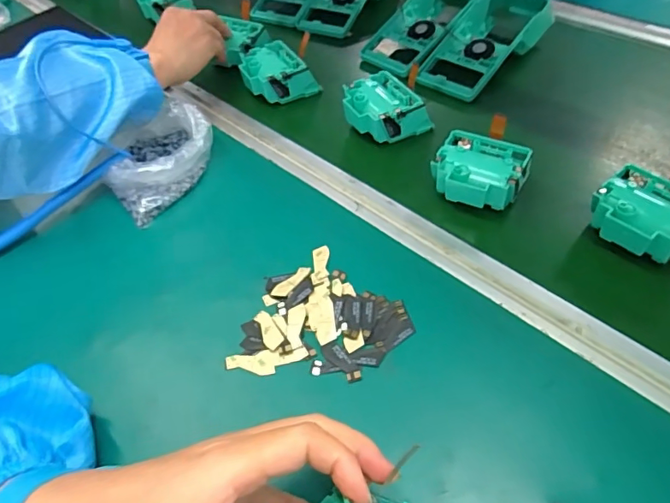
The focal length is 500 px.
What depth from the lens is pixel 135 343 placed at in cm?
39.1

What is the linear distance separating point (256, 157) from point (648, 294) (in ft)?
1.23

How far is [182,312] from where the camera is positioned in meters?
0.41

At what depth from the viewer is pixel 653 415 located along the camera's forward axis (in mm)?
317

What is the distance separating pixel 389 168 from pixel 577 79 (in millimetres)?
263

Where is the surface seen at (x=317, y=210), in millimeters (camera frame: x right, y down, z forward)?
(-16, -37, 461)

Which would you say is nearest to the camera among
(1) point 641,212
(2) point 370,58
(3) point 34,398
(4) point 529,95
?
(3) point 34,398

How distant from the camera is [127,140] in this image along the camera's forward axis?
53.5 centimetres

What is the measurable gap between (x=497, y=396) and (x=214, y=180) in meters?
0.34

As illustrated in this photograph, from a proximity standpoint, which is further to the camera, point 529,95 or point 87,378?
point 529,95

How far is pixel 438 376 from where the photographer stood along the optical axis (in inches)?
13.61

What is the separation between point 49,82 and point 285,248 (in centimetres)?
24.5

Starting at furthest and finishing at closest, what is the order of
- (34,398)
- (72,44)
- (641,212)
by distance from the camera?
(72,44)
(641,212)
(34,398)

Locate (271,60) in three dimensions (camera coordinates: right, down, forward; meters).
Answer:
(-0.075, -0.226, 0.592)

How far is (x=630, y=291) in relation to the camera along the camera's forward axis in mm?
387

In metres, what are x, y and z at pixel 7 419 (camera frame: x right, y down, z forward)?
(-0.186, 0.095, 0.285)

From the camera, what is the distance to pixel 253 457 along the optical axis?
229 mm

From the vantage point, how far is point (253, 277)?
1.365ft

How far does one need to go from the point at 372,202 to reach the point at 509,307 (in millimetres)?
157

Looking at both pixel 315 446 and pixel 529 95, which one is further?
pixel 529 95

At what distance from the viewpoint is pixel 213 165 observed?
52.2 centimetres

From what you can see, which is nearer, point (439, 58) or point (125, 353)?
point (125, 353)

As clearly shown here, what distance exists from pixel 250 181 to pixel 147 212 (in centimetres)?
10.3
